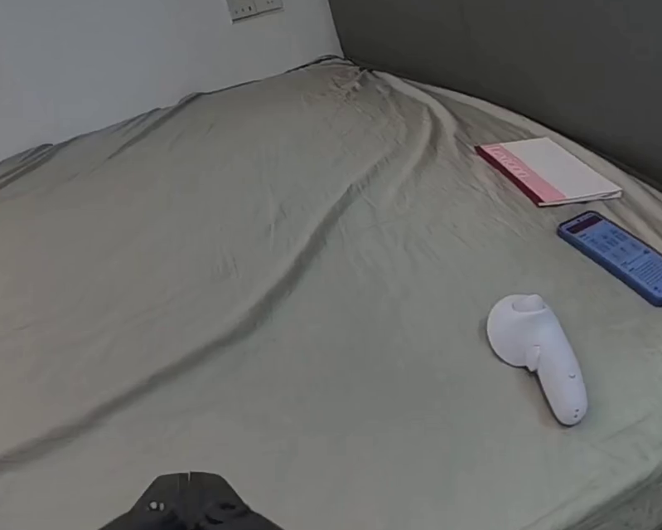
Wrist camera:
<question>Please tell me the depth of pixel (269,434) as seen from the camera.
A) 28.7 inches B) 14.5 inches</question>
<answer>B</answer>
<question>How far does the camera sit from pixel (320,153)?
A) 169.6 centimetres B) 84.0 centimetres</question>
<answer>B</answer>
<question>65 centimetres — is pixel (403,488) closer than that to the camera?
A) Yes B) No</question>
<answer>A</answer>
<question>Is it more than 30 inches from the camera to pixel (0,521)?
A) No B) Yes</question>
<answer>A</answer>
